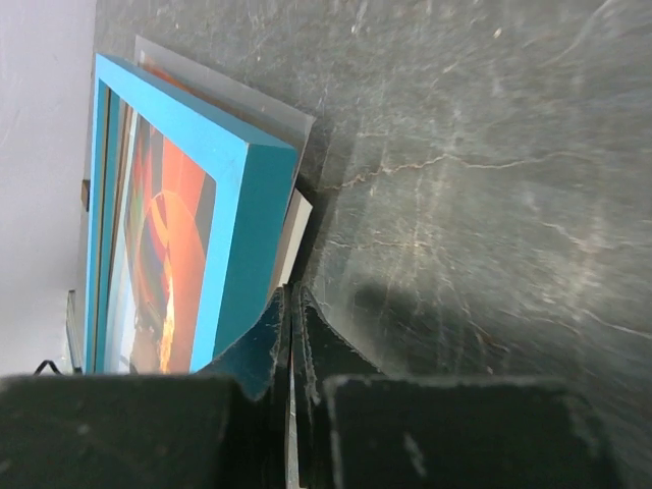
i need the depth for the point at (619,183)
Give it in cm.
~8.7 cm
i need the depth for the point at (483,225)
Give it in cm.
~11.1 cm
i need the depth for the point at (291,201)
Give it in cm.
~17.0 cm
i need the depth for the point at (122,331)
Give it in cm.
~41.7 cm
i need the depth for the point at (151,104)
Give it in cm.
~23.0 cm
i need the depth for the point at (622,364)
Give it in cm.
~8.7 cm
